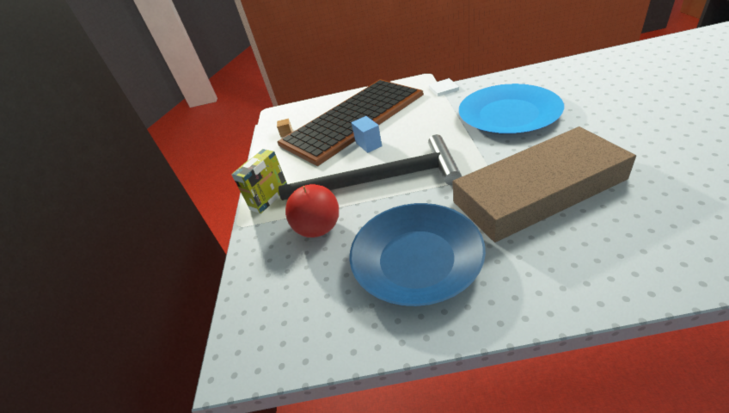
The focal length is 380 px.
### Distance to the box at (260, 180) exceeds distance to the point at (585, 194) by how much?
92 millimeters.

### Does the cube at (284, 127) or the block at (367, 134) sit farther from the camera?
The cube.

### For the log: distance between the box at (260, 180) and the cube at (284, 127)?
222 millimeters.

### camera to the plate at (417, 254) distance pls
498 millimeters.

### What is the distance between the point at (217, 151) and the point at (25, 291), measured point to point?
2313 millimeters.

